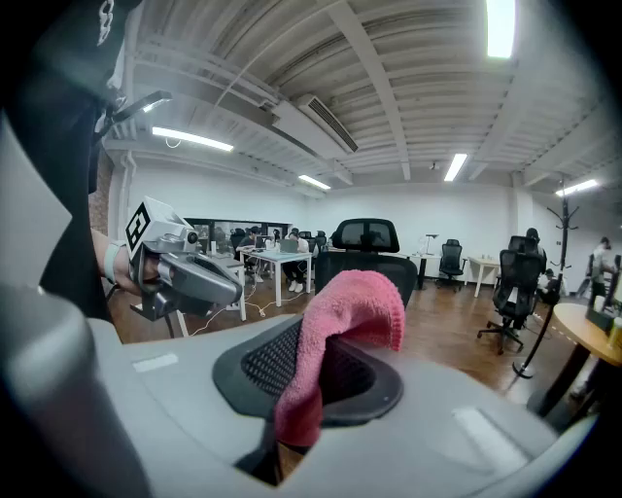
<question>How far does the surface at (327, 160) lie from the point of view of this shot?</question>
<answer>Maybe 3.092 m.</answer>
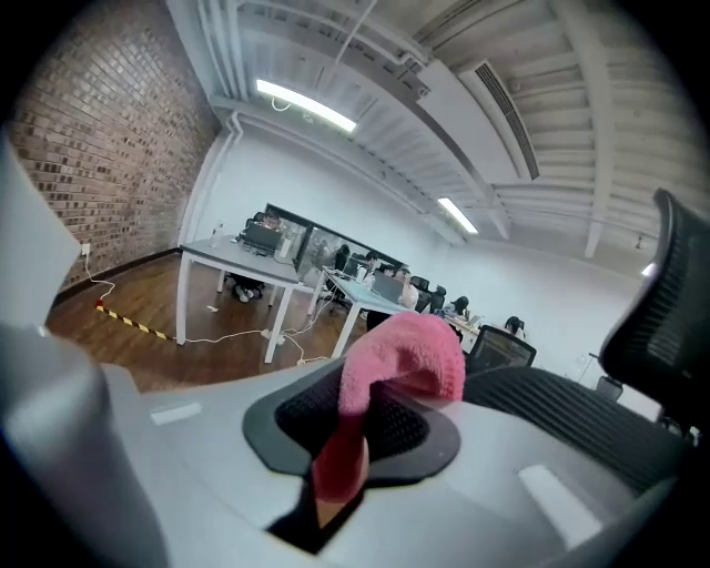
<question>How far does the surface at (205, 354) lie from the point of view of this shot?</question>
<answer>Maybe 0.927 m.</answer>
